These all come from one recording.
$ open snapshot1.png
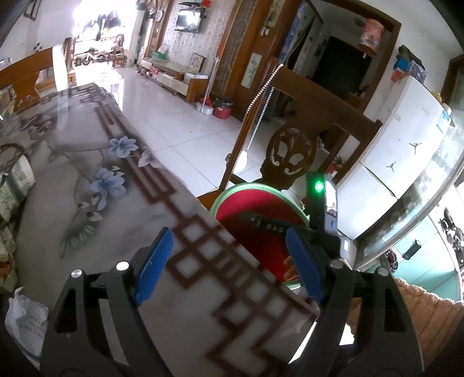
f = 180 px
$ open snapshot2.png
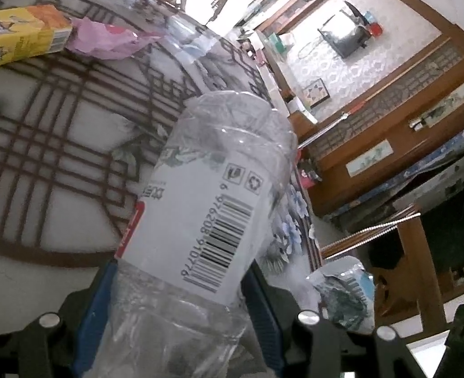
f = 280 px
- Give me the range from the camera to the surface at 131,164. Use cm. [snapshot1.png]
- 25.1 cm.
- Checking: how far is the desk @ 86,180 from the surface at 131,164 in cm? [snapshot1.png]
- Somewhere around 8.0 cm.
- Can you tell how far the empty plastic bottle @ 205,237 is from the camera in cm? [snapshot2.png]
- 9.5 cm.
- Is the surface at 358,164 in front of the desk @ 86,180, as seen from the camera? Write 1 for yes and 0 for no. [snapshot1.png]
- 0
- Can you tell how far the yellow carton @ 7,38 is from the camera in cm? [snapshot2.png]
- Its depth is about 16.4 cm.
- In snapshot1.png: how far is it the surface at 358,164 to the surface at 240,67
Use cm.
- It comes to 186.2 cm.
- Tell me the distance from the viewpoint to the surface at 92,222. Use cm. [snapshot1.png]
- The surface at 92,222 sits about 16.6 cm away.
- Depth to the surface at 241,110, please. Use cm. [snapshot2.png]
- Roughly 11.3 cm from the viewpoint.
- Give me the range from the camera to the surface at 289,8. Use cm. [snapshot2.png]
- About 374.7 cm from the camera.
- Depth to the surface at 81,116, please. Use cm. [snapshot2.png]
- About 23.7 cm from the camera.
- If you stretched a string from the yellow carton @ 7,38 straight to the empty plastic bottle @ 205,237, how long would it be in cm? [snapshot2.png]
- Looks like 25.8 cm.
